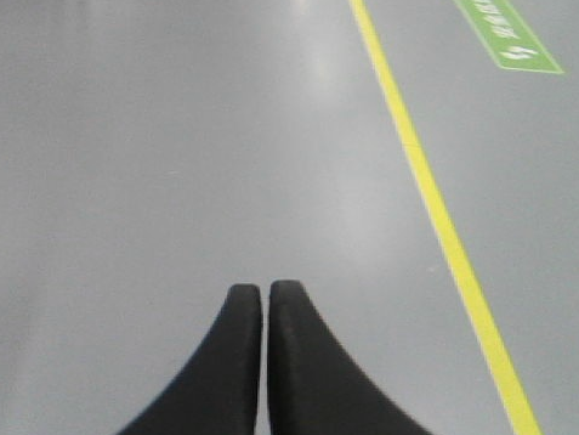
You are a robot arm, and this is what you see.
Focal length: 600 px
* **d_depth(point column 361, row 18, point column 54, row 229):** 4.1 feet
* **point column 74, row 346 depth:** 3.3 feet
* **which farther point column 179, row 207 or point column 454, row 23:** point column 454, row 23
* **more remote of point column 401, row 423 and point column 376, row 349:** point column 376, row 349
